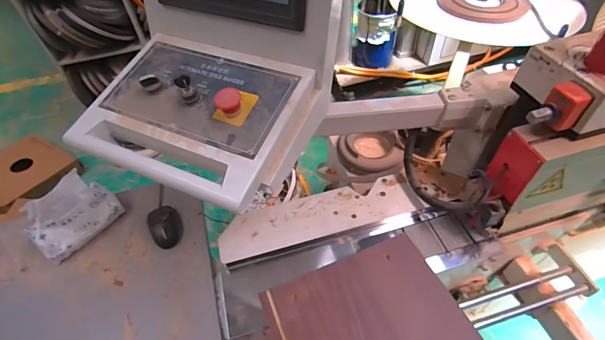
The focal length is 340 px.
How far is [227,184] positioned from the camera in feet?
1.446

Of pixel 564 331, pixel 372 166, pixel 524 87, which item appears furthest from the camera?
pixel 372 166

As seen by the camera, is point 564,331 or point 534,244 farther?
point 534,244

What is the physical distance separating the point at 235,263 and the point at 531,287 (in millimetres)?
655

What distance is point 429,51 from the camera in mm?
2275

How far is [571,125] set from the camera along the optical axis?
535 mm

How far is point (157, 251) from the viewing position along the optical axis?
0.728 m

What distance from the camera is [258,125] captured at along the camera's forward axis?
48.2 cm

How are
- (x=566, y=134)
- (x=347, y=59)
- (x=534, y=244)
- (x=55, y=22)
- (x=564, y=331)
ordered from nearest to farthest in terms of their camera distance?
(x=566, y=134)
(x=564, y=331)
(x=534, y=244)
(x=55, y=22)
(x=347, y=59)

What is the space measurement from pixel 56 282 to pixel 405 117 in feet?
2.761

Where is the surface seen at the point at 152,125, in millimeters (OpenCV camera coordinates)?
(-223, -66, 504)

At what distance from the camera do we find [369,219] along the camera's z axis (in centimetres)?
72.3

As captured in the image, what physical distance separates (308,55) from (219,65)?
0.484 ft

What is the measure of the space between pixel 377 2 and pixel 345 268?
1.952m

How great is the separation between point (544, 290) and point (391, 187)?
1.312ft

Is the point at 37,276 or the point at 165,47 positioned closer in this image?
the point at 165,47

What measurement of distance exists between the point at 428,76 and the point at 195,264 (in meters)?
2.179

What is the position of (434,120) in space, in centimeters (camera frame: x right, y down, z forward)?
(28.0, -10.5, 71.8)

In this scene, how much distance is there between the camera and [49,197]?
0.667 metres

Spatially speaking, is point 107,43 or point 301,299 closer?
point 301,299

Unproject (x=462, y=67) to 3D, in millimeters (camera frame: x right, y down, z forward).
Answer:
(573, -368, 1207)

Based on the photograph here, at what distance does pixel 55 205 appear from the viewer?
679 millimetres

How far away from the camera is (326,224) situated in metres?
0.718
